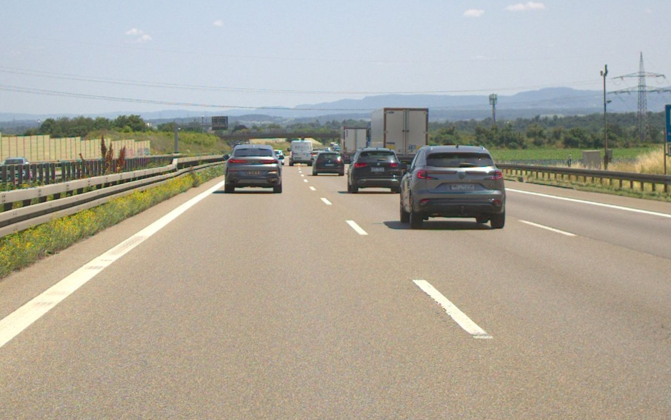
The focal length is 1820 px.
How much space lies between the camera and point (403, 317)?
16.2m

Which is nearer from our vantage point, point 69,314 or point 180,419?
point 180,419

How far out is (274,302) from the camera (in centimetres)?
1766

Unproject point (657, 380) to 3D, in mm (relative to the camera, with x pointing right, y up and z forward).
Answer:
(2087, -1097, 11890)

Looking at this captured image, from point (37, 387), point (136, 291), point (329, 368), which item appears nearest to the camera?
point (37, 387)

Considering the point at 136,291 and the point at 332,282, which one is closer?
the point at 136,291

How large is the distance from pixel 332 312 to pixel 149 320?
72.2 inches

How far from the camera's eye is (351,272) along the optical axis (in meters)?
21.7

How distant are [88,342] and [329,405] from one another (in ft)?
12.5

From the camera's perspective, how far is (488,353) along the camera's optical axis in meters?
13.5

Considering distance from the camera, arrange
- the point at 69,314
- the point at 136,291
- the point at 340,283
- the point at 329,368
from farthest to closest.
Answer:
the point at 340,283 > the point at 136,291 > the point at 69,314 > the point at 329,368

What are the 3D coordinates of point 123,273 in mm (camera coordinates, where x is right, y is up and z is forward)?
(-2469, -732, 21124)

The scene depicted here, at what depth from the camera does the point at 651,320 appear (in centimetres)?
1618

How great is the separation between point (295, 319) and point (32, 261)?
23.1 feet

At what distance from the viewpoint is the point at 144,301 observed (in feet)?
57.8

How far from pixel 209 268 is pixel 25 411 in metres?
11.8

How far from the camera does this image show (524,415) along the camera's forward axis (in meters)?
10.4

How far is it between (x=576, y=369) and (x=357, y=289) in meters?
6.73

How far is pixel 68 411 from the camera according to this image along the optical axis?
1044cm

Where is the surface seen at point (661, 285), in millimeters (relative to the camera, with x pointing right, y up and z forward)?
(3554, -818, 19958)

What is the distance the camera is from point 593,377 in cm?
1215

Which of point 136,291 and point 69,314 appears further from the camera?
point 136,291

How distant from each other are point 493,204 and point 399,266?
10526 millimetres
